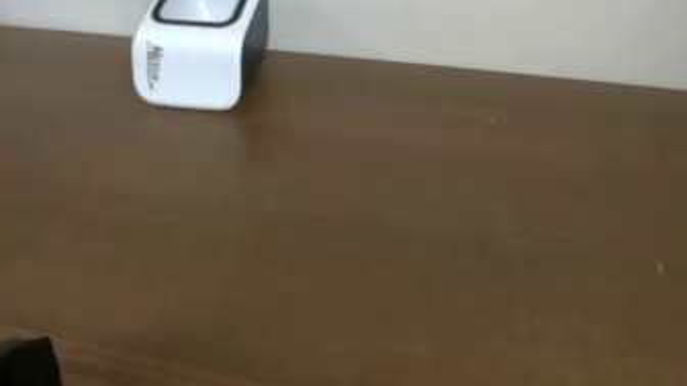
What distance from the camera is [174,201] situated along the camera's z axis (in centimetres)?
43.8

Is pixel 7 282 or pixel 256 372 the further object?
pixel 7 282

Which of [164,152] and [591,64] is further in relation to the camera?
[591,64]

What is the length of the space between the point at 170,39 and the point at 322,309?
10.81 inches

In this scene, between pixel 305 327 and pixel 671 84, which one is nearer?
pixel 305 327

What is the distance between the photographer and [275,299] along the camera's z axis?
361 mm

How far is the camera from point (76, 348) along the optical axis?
33.4cm

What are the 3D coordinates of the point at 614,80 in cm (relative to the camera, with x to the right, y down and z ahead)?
(24.9, -10.3, 59.2)

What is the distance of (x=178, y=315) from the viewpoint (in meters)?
0.351

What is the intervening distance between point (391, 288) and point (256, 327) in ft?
0.248

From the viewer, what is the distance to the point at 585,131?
20.33 inches

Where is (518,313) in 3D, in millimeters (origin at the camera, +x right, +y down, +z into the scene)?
(92, 63, 351)

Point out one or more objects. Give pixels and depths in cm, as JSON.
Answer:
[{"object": "white scanner", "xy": [203, 35], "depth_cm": 51.7}]

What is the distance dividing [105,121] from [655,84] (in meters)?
0.475

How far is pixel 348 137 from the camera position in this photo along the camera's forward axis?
50.6cm

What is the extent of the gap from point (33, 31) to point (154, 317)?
468 mm

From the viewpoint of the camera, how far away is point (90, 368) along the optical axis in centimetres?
32.4

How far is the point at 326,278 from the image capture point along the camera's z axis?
0.375 metres
